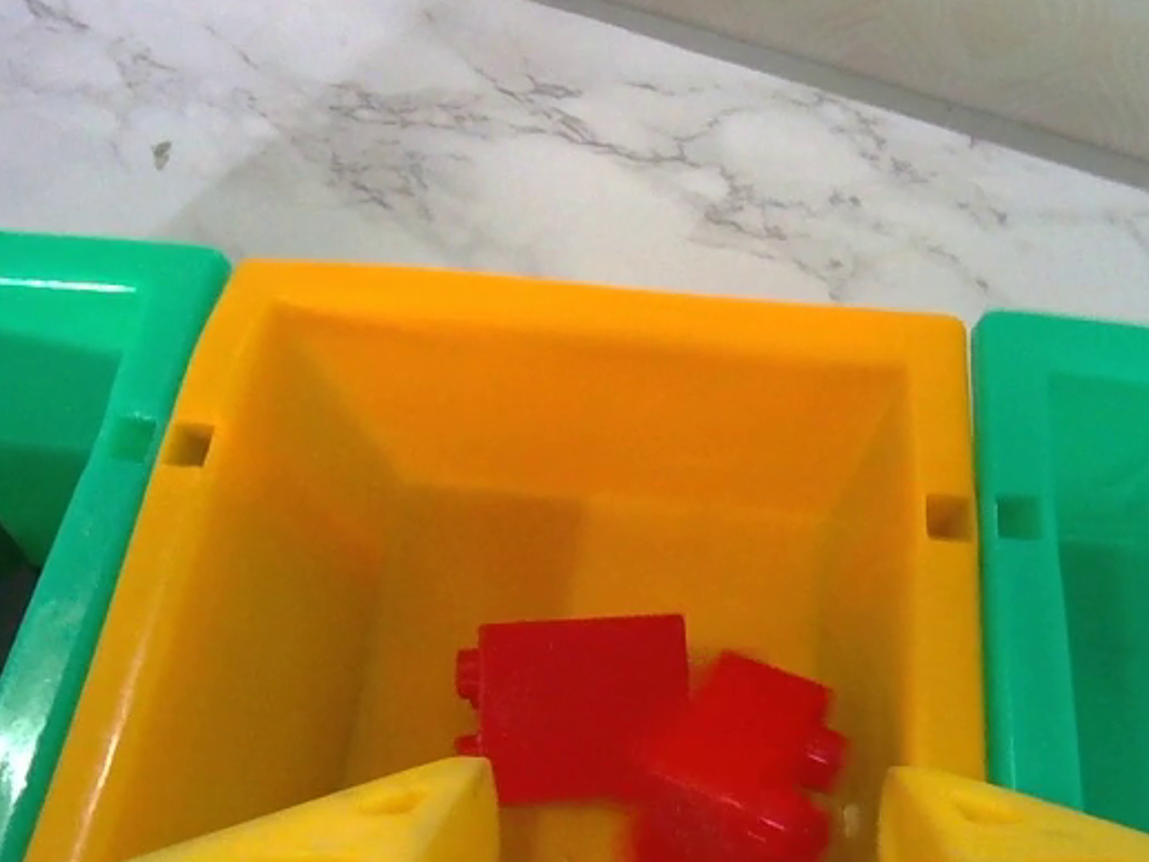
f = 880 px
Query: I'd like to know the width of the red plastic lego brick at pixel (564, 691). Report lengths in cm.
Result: 3.6 centimeters
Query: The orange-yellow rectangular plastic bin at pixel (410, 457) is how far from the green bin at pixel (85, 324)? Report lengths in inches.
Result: 2.5 inches
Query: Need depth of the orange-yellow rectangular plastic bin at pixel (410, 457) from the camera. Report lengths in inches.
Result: 7.4 inches
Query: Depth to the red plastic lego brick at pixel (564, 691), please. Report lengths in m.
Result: 0.158 meters
